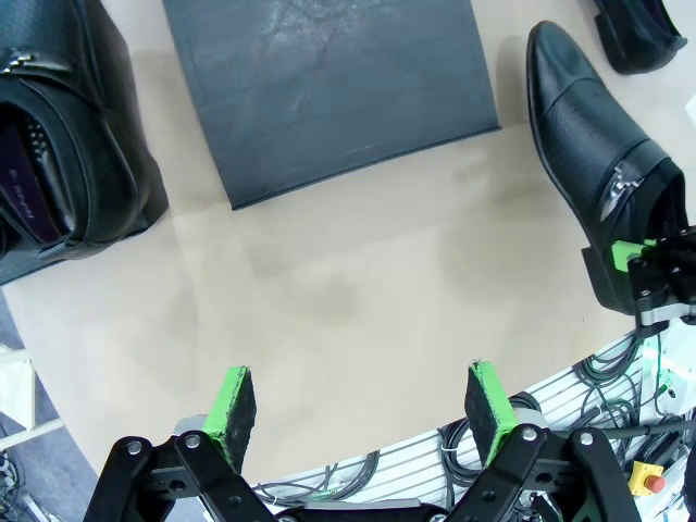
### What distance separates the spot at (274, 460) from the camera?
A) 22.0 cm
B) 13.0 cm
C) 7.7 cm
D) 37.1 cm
D

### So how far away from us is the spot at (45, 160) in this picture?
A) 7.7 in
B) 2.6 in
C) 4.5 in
A

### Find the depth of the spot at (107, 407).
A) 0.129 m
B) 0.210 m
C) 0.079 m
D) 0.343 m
D

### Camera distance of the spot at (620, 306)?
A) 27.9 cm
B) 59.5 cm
A

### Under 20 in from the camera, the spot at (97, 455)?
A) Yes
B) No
A

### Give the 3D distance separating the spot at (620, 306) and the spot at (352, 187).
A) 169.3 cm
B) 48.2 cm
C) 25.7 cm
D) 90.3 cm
C

